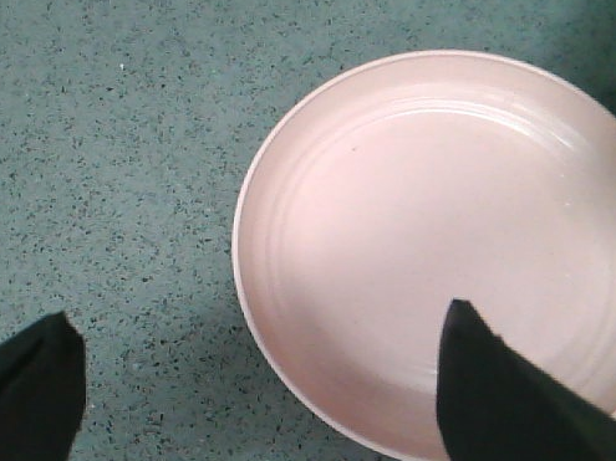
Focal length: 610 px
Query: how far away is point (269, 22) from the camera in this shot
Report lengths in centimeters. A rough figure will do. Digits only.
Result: 36
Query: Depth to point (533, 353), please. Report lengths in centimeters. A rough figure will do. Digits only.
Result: 28
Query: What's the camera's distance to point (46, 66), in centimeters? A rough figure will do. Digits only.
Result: 36
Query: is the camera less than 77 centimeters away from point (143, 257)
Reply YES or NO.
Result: YES
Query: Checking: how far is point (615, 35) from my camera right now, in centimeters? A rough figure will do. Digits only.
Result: 34
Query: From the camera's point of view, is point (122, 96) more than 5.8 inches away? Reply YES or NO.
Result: YES
